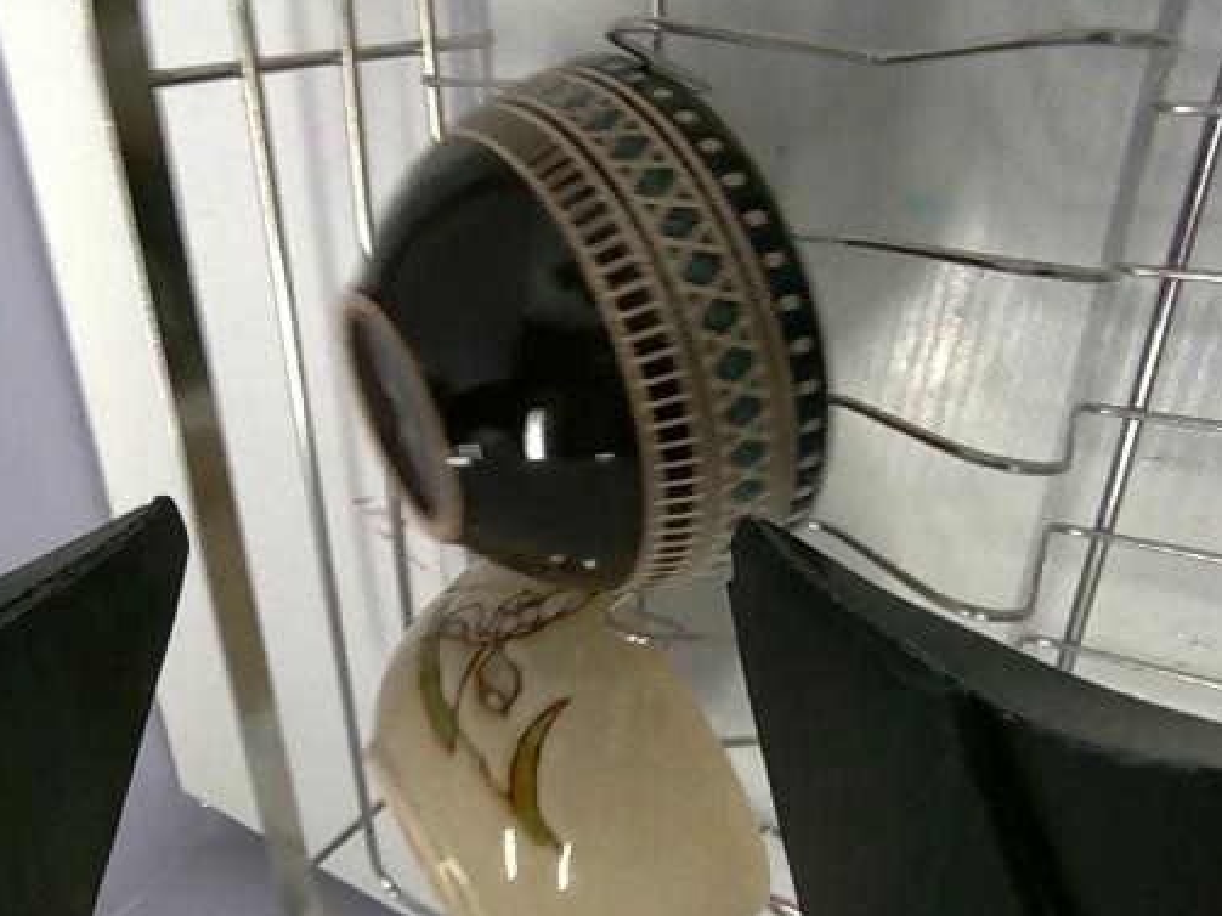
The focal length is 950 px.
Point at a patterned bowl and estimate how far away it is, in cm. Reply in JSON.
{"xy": [586, 338], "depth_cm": 15.2}
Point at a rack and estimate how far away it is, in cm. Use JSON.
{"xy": [1191, 83], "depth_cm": 18.7}
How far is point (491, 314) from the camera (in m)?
0.158
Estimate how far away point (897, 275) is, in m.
0.231
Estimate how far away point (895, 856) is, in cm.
8.9
